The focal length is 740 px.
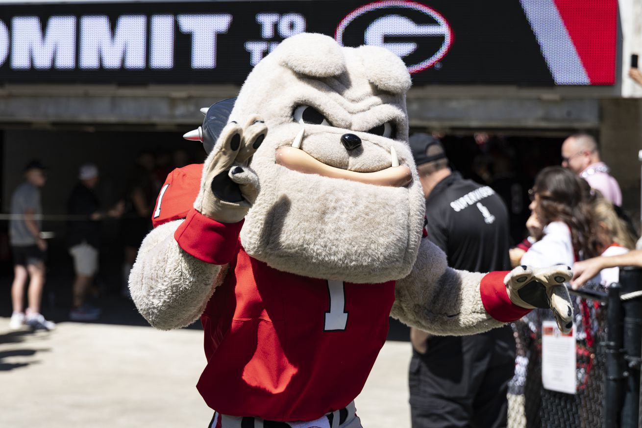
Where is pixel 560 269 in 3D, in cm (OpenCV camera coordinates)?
(66, 15, 202)

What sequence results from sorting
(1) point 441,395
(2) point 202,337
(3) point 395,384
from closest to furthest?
(1) point 441,395 → (3) point 395,384 → (2) point 202,337

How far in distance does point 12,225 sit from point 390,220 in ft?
22.3

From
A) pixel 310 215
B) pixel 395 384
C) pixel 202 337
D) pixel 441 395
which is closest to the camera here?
pixel 310 215

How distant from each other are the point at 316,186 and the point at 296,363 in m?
0.51

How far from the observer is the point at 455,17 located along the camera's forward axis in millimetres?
6539

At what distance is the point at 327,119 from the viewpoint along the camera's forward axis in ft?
6.95

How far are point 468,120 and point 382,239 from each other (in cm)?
520

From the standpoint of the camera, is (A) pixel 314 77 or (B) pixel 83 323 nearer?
(A) pixel 314 77

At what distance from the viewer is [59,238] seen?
15.0 meters

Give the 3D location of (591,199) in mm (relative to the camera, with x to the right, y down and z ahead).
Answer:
(1579, -86, 4316)

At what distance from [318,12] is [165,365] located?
350 centimetres

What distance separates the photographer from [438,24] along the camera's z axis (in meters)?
6.54

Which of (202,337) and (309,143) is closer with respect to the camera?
(309,143)

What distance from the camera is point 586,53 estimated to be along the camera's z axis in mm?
6449

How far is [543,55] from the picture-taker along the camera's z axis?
21.3 feet

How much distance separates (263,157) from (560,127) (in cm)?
567

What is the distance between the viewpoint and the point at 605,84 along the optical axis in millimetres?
6461

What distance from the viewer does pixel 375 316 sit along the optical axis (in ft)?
7.24

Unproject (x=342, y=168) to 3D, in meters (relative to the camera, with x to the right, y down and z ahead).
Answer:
(0.06, -0.13, 2.06)

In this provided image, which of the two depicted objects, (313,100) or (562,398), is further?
(562,398)

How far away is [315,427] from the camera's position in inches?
84.1

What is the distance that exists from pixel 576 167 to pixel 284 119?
4112 millimetres
